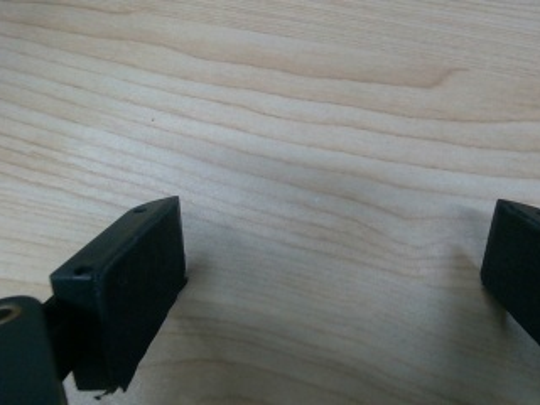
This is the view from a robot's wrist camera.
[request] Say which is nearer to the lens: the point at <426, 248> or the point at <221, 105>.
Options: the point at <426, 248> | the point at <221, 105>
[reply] the point at <426, 248>
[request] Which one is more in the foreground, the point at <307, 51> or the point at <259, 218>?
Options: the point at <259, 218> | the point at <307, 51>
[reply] the point at <259, 218>
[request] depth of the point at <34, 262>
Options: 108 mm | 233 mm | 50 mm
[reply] 108 mm
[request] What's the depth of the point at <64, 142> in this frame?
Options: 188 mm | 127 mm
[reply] 127 mm
